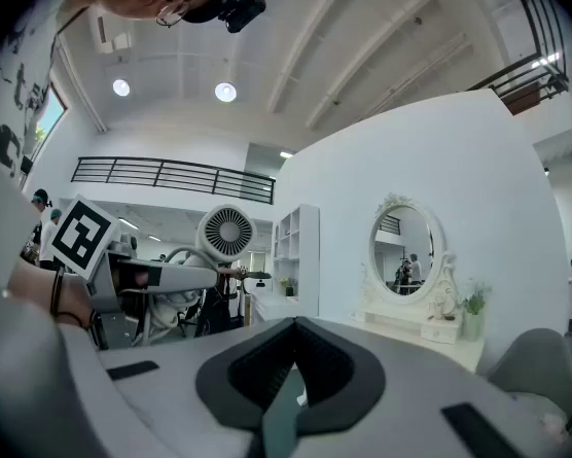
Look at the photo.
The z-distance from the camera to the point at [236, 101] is 413.6 cm.
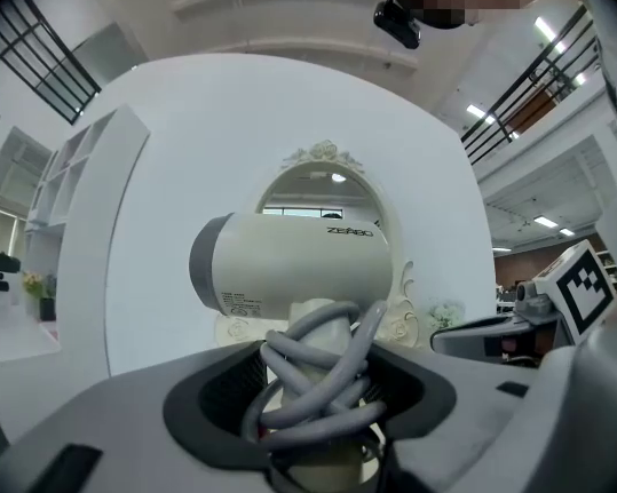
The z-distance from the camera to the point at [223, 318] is 47.3 cm.
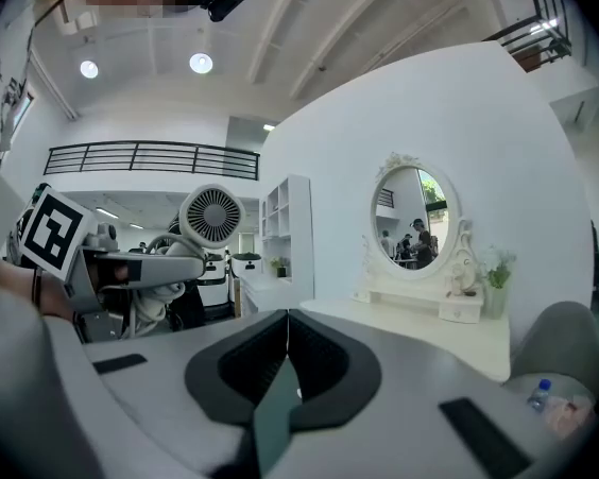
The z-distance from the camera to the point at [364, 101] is 98.4 cm.
